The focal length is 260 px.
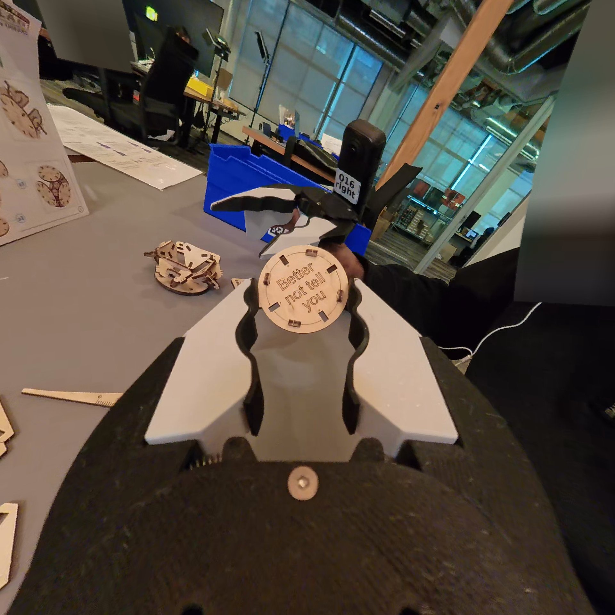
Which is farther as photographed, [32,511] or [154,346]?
[154,346]

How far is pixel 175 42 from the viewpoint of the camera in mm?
1520

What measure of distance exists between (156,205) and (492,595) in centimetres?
46.6

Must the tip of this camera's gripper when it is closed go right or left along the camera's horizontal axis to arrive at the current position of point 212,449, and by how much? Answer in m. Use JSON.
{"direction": "left", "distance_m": 0.023}

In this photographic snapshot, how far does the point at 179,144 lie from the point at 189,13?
2.574 meters

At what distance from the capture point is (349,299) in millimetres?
134

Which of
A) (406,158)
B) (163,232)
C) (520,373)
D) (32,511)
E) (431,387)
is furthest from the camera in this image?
(406,158)

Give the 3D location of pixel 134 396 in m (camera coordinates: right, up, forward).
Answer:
(-0.048, -0.025, 0.072)

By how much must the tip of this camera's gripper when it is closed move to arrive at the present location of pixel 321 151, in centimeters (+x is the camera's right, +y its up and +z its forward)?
(8.7, 93.6, 141.8)

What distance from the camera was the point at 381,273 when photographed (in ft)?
1.294

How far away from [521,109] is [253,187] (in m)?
5.105

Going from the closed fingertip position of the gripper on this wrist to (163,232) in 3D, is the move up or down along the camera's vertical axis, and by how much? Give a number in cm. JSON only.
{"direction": "up", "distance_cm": 8.2}

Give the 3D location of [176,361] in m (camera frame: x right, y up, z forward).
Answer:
(-0.042, -0.017, 0.082)

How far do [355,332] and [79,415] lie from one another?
0.160 metres

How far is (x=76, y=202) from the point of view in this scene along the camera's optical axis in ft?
0.897

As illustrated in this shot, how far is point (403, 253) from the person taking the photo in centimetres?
474.0

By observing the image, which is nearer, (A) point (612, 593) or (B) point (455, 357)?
(A) point (612, 593)

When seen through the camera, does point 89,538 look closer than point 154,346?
Yes

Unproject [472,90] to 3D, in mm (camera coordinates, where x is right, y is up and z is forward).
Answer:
(2633, 3455, 4114)

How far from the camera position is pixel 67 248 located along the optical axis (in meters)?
0.237

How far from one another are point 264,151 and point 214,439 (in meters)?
1.907

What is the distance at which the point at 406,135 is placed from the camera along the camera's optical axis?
2447 millimetres

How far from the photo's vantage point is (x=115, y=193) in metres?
0.352

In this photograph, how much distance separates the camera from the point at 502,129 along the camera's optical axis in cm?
410.0

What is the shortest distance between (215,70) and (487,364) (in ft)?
19.758

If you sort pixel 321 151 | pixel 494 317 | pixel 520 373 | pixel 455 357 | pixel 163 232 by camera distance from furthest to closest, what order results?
pixel 321 151 > pixel 455 357 > pixel 494 317 > pixel 163 232 > pixel 520 373

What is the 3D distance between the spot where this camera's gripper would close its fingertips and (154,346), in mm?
134
